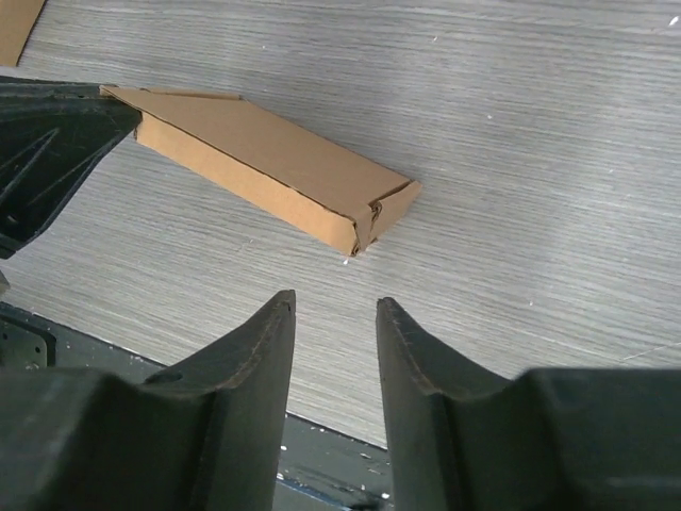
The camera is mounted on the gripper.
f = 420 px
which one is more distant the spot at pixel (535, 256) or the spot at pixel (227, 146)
the spot at pixel (535, 256)
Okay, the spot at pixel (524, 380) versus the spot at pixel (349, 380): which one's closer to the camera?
the spot at pixel (524, 380)
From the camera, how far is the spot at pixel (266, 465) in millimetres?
approx. 93 mm
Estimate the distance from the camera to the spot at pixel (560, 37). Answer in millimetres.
approx. 213 mm
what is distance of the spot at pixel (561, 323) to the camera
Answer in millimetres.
approx. 244 mm
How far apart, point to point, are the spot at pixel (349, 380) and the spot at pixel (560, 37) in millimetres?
approx. 242 mm
